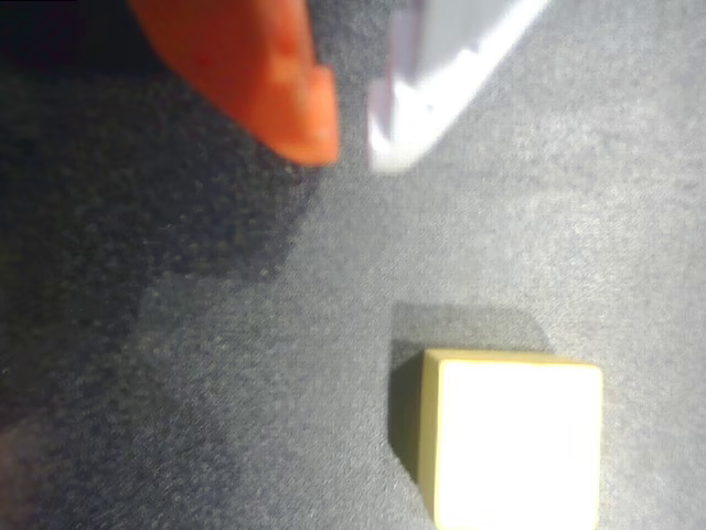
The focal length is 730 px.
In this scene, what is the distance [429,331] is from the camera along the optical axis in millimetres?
123

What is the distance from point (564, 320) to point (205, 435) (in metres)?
0.06

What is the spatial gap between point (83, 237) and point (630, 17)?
102mm

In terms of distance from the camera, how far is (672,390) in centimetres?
12.9

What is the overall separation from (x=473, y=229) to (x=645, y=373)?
41mm

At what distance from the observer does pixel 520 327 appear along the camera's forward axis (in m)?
0.12

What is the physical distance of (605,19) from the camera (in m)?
0.13

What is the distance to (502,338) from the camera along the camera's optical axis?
0.12 metres

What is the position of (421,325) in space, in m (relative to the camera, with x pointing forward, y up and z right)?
(0.123, -0.011, 0.007)

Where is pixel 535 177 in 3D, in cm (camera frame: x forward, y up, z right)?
(12.4, 1.5, 2.7)

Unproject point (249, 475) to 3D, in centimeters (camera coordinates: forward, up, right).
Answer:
(11.9, -3.6, -2.1)

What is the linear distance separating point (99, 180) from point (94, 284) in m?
0.02

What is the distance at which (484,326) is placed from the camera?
124 mm

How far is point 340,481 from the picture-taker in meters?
0.12

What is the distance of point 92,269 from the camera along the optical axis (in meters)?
0.12

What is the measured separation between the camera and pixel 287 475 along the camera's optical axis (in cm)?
12.0
